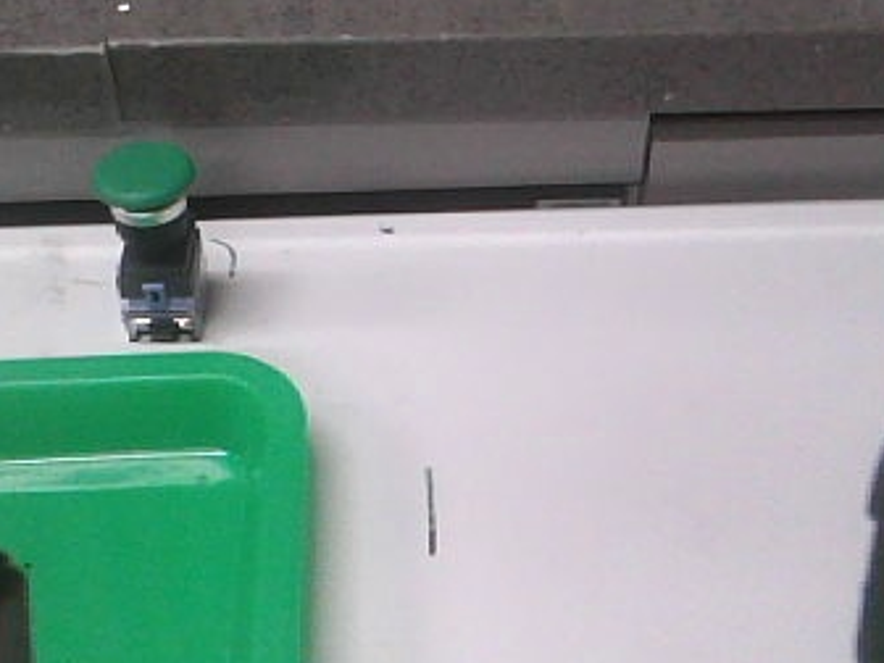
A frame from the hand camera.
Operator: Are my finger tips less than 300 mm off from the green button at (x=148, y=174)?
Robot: No.
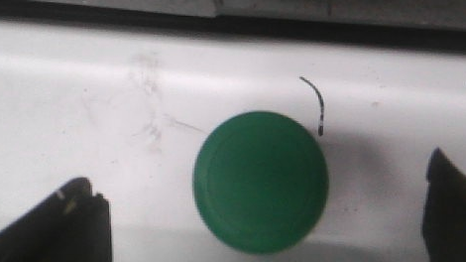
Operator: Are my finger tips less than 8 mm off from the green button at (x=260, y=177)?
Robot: No.
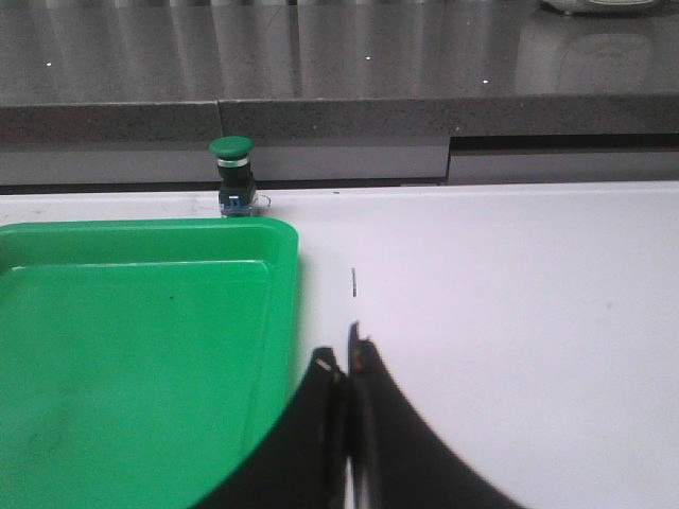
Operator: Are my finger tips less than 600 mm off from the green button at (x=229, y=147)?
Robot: Yes.
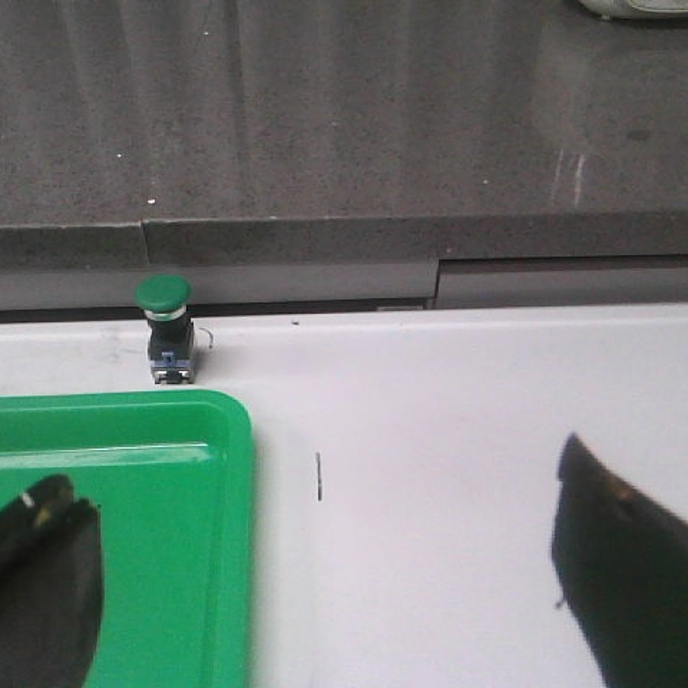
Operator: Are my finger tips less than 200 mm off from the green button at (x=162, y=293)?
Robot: No.
